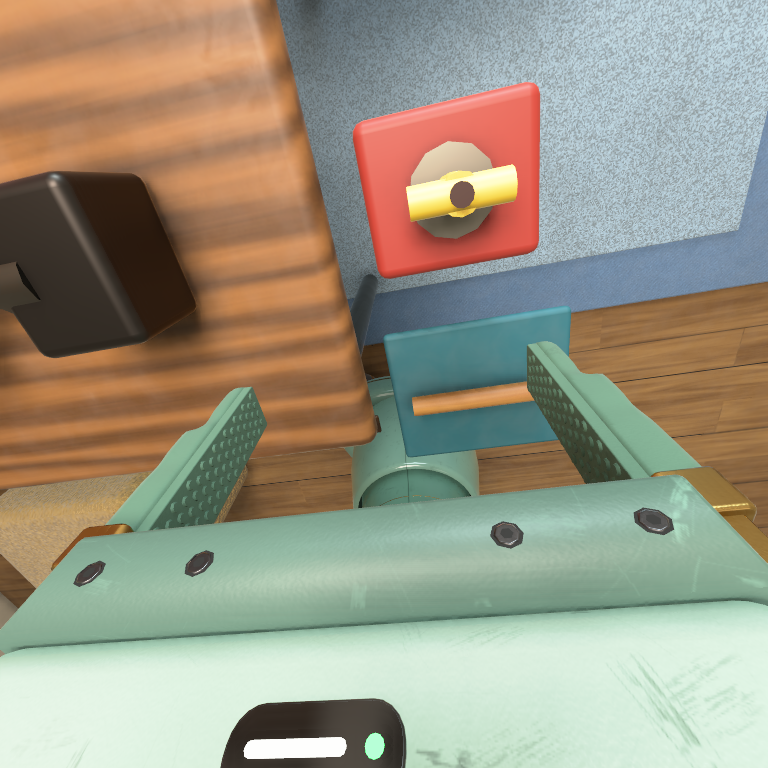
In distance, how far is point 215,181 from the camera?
360 millimetres

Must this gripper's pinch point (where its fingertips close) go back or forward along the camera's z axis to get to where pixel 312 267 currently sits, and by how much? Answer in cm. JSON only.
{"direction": "forward", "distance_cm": 24.2}

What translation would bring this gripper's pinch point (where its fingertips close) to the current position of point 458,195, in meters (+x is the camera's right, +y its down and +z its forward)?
(0.047, -0.123, 0.087)

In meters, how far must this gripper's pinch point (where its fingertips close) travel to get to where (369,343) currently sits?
1.11

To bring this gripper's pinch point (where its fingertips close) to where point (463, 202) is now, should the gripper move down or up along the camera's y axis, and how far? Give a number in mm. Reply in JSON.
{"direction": "up", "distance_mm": 120}

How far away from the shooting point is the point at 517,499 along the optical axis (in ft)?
0.20

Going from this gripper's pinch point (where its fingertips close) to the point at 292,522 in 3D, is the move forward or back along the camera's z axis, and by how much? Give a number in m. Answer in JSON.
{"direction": "back", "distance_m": 0.087}

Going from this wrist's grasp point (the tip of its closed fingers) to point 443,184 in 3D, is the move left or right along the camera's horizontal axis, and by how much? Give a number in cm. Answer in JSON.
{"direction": "right", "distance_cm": 3.7}

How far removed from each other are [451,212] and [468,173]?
0.03 meters

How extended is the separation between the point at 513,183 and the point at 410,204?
0.217 ft

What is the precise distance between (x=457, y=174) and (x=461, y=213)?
0.077 feet

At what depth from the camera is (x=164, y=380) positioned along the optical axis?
18.54 inches

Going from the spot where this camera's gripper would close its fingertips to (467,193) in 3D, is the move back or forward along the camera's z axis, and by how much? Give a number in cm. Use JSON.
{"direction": "forward", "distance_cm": 8.6}

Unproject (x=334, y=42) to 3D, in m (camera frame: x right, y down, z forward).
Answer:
(-0.118, -0.814, 0.882)

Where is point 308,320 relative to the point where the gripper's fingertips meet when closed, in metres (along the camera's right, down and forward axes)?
(-0.088, -0.074, 0.271)

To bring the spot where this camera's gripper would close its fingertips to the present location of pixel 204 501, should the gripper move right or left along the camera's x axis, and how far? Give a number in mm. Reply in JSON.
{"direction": "left", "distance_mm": 56}

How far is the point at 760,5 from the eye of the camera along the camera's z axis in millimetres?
821

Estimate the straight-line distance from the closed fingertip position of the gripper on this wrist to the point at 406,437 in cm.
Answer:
39.3

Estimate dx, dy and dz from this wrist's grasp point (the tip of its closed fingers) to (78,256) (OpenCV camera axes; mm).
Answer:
(-243, -102, 140)

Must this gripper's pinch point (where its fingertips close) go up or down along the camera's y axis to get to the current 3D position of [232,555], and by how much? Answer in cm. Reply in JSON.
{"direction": "down", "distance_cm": 2.8}
